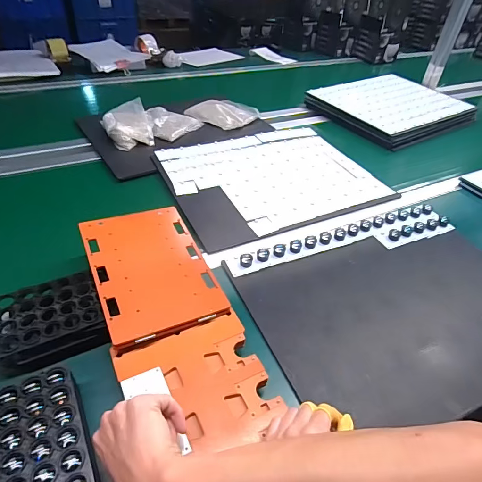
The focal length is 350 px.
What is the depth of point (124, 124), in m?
0.896
